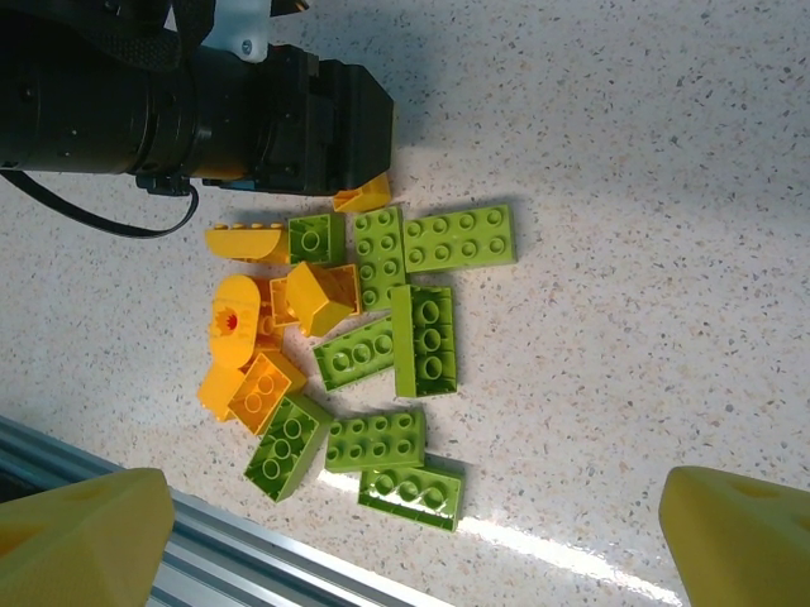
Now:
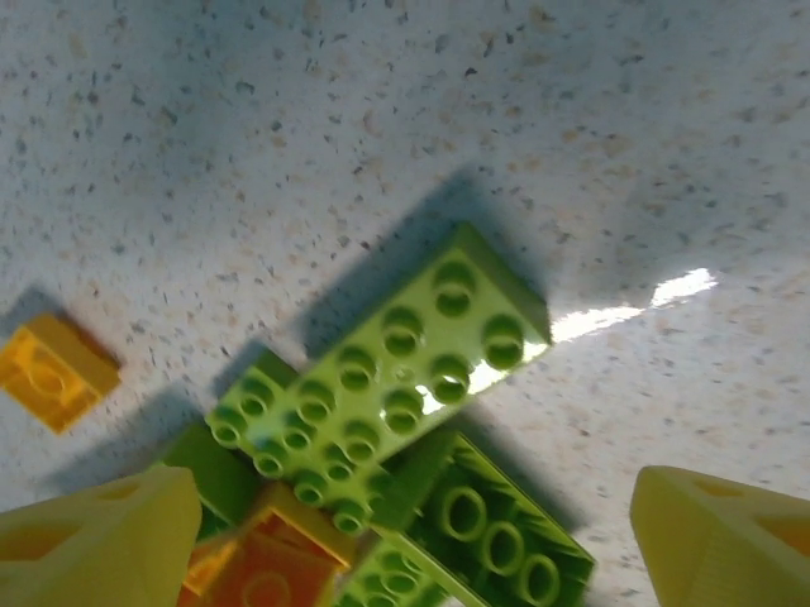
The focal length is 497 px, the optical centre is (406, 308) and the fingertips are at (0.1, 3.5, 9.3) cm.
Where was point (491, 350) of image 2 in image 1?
[490, 246]
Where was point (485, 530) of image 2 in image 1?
[429, 328]
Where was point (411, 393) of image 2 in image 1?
[451, 247]
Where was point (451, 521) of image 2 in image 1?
[423, 311]
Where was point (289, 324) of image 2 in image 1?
[419, 209]
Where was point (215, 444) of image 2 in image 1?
[349, 224]
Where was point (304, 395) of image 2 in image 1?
[414, 220]
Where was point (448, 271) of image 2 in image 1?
[498, 209]
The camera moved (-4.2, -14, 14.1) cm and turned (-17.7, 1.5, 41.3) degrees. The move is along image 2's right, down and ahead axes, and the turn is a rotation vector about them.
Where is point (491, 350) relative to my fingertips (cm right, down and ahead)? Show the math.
In image 1: (490, 246)
Lens distortion: small
Without the rotation = (490, 246) rotated by (17.7, -1.5, -41.3) degrees = (361, 51)
Shift in y = 51 - 350 = -299 px
Pixels from centre = 51 - 308 = -257 px
Depth = (focal length × move down - pixels from centre × move ahead) / shift = (497 × (-14) - (-257) × 14.1) / (-299) = (-6958 - (-3623.7)) / (-299) = -3334.3 / (-299) = 11.2 cm
Right of the camera = (x - centre x) × depth / focal length = (491 - 406) × 11.2 / 497 = 1.9 cm
Down from the camera = (y - centre y) × depth / focal length = (350 - 308) × 11.2 / 497 = 0.9 cm
From the fingertips = (right, down, depth) - fingertips = (1.9, 0.9, 11.2) - (0.1, 3.5, 9.3) = (1.8, -2.6, 1.9) cm
Would closing now pinch that exact spot? no
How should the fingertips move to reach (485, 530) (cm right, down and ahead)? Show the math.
In image 1: (429, 328)
Lens distortion: small
Without the rotation = (429, 328) rotated by (17.7, -1.5, -41.3) degrees = (371, 168)
Shift in y = 168 - 530 = -362 px
Pixels from centre = 168 - 308 = -140 px
Depth = (focal length × move down - pixels from centre × move ahead) / shift = (497 × (-14) - (-140) × 14.1) / (-362) = (-6958 - (-1974)) / (-362) = -4984 / (-362) = 13.8 cm
Right of the camera = (x - centre x) × depth / focal length = (485 - 406) × 13.8 / 497 = 2.2 cm
Down from the camera = (y - centre y) × depth / focal length = (530 - 308) × 13.8 / 497 = 6.2 cm
From the fingertips = (right, down, depth) - fingertips = (2.2, 6.2, 13.8) - (0.1, 3.5, 9.3) = (2.1, 2.7, 4.5) cm
Would closing now pinch that exact spot? no
